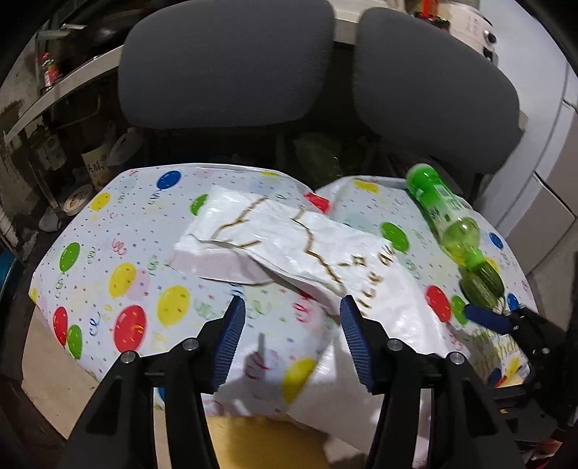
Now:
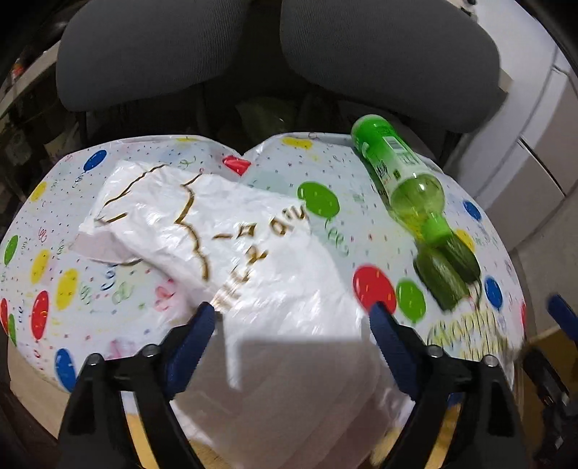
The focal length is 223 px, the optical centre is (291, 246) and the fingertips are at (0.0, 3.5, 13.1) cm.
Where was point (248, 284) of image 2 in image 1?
[374, 299]
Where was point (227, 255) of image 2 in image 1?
[352, 279]
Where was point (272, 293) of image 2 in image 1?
[391, 305]
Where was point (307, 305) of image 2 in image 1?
[410, 313]
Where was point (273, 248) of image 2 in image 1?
[384, 275]
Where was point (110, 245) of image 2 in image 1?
[237, 266]
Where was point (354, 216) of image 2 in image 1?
[419, 250]
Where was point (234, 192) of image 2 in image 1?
[338, 230]
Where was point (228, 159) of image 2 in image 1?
[310, 196]
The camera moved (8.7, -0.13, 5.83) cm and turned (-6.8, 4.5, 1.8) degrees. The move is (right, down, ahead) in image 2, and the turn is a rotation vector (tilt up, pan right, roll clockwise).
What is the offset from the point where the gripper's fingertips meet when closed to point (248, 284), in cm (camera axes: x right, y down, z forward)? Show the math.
Match in image 1: (374, 299)
Lens distortion: too large to triangulate
Depth by eye ~ 13.9 cm
Right of the camera = (x - centre x) * depth / focal length = (248 - 291) * 13.9 / 223 = -2.7 cm
Down from the camera = (y - centre y) * depth / focal length = (284 - 246) * 13.9 / 223 = 2.4 cm
From the fingertips = (right, down, depth) - fingertips = (-2.7, 2.4, 13.9) - (0.0, 3.5, 13.1) = (-2.7, -1.1, 0.8) cm
Is that point where the fingertips would close? maybe
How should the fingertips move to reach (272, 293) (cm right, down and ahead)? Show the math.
Match in image 1: (391, 305)
Lens distortion: too large to triangulate
Depth by eye ~ 14.1 cm
Right of the camera = (x - centre x) * depth / focal length = (272 - 291) * 14.1 / 223 = -1.2 cm
Down from the camera = (y - centre y) * depth / focal length = (293 - 246) * 14.1 / 223 = 3.0 cm
From the fingertips = (right, down, depth) - fingertips = (-1.2, 3.0, 14.1) - (0.0, 3.5, 13.1) = (-1.2, -0.5, 1.0) cm
Is that point where the fingertips would close? maybe
